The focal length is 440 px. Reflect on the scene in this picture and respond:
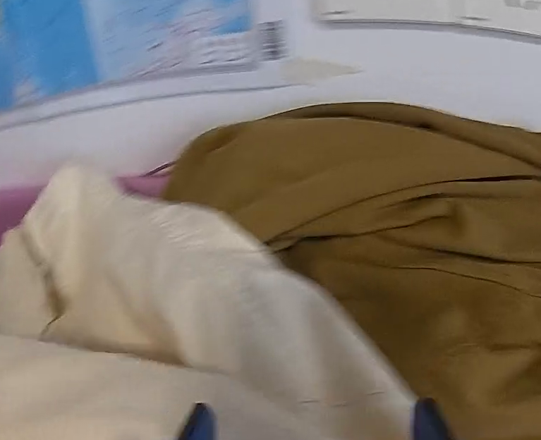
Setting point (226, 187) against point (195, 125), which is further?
point (195, 125)

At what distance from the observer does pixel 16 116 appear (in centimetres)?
35.3

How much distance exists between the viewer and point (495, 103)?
0.242m

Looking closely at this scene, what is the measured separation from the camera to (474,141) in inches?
8.61

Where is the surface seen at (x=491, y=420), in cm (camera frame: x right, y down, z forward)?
(8.9, 7.9, 14.4)

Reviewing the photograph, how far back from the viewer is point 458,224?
0.646ft

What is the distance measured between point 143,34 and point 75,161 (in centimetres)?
13.4

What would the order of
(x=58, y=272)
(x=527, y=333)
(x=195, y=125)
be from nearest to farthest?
(x=527, y=333), (x=58, y=272), (x=195, y=125)

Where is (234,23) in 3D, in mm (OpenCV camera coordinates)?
(-26, -133, 270)

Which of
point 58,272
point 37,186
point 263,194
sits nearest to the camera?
point 263,194

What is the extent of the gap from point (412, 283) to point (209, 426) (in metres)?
0.120

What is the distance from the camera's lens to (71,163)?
14.19 inches

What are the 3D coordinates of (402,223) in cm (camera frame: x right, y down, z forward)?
(6.5, 0.0, 20.7)

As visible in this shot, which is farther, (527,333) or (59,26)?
(59,26)

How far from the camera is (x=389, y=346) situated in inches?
6.83

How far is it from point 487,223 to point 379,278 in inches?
2.43

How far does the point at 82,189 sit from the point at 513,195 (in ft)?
0.848

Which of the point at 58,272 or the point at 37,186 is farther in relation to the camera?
the point at 37,186

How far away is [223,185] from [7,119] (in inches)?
10.70

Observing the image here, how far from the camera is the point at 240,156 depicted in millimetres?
241

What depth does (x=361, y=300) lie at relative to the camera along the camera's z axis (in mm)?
191

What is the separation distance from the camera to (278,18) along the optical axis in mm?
261

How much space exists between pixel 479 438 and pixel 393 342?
0.056 meters
